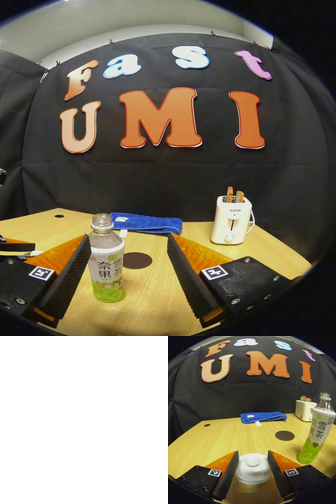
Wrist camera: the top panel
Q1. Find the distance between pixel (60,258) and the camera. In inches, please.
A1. 2.8 in.

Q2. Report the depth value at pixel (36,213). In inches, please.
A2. 19.7 in.

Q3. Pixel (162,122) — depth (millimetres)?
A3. 582 mm.

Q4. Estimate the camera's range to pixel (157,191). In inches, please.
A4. 23.6 in.

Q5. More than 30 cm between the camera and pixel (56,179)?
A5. Yes.

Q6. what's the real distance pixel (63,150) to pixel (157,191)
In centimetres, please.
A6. 56.0 cm.

